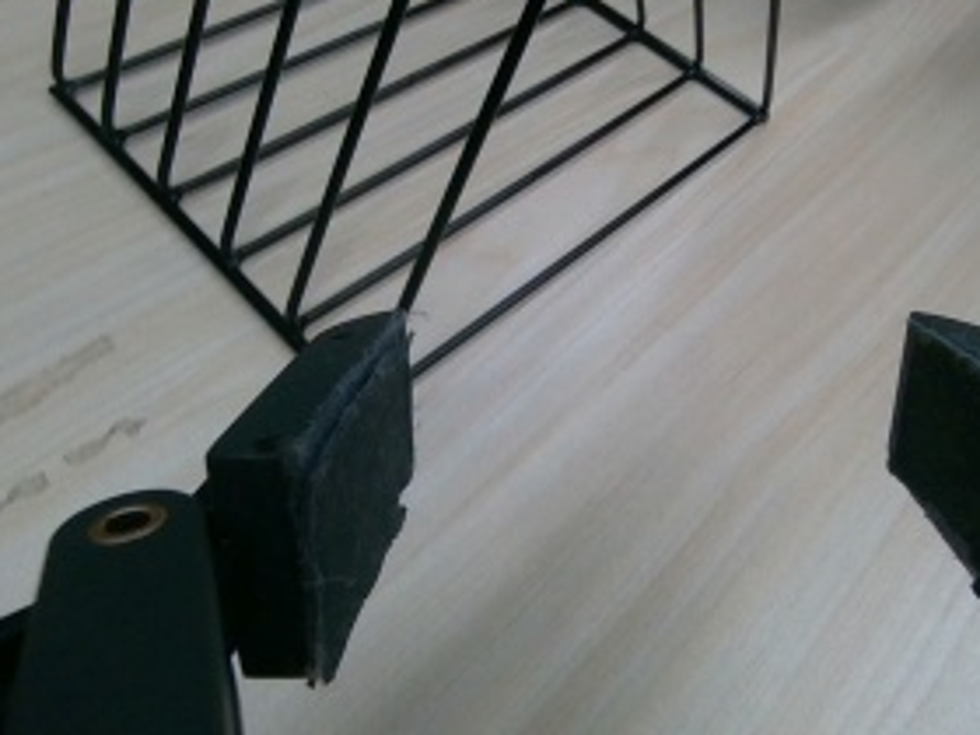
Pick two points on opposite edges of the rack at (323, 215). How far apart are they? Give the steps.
Actual size ≈ 22.6 cm
Edges: (89, 133), (743, 133)
Size in the image = 743 − 89 = 654 px
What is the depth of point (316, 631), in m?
0.071
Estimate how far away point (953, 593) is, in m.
0.201
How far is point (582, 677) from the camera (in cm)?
17.5
